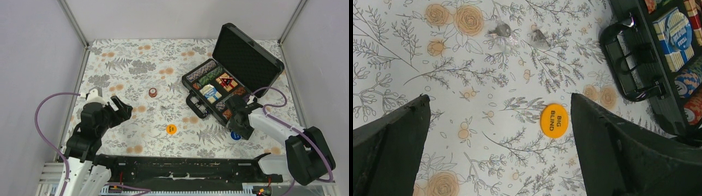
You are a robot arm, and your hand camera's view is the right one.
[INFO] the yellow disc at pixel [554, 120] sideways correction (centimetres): 8 to the right
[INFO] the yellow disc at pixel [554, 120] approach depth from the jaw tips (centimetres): 11
